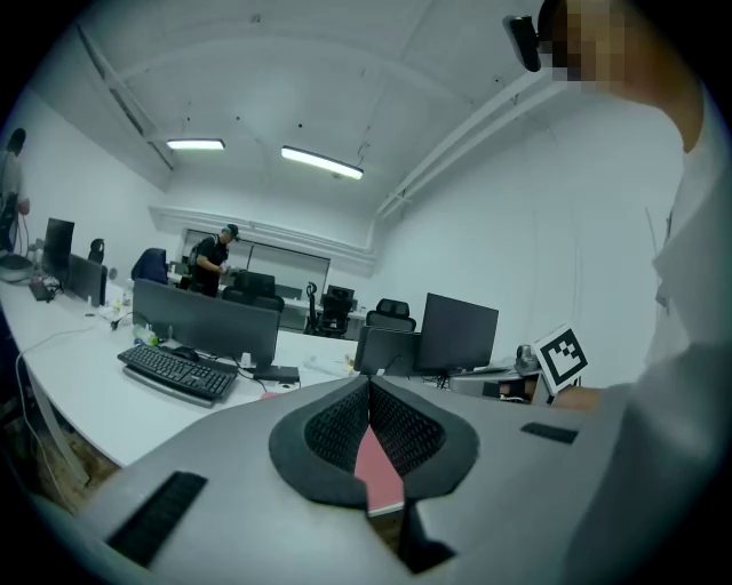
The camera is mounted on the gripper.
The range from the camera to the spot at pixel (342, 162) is 204 centimetres.
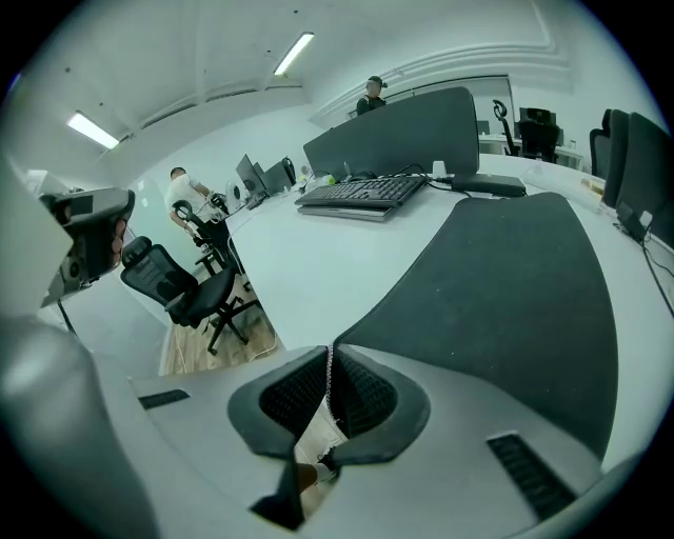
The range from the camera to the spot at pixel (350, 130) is 50 centimetres.
